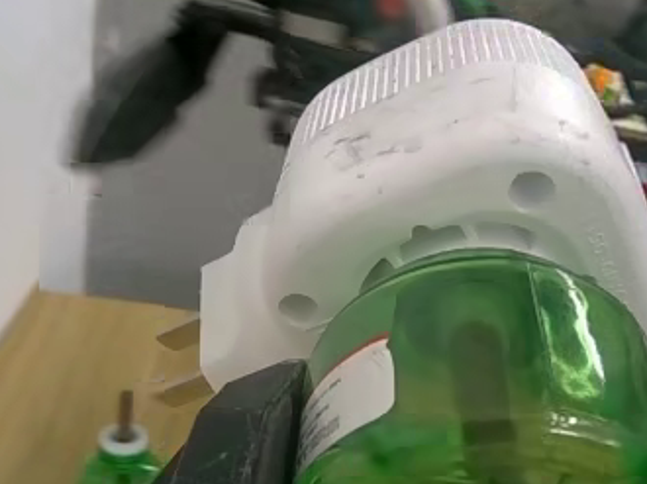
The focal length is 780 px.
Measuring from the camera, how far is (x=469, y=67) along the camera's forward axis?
10.5 cm

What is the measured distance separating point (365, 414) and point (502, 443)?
13mm

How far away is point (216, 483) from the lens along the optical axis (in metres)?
0.068

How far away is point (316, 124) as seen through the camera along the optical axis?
11.5 cm

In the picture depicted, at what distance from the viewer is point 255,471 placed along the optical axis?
69 mm

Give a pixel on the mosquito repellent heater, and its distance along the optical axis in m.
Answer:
(465, 173), 0.089 m

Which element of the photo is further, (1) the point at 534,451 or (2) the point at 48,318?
(2) the point at 48,318

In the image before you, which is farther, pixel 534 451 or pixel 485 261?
pixel 485 261

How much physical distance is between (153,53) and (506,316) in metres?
0.198

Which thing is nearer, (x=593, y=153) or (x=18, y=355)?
(x=593, y=153)

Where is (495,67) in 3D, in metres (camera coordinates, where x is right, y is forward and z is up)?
(0.023, 0.104, 0.023)

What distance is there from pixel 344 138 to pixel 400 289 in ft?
0.092

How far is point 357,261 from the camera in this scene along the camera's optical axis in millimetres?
97

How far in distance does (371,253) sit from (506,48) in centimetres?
3.7

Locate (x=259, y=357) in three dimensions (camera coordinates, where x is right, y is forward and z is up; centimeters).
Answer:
(-0.9, 11.5, -1.7)

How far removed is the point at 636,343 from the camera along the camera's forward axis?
0.079m

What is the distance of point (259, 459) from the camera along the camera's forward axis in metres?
0.071

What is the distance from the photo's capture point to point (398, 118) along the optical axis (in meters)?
0.101
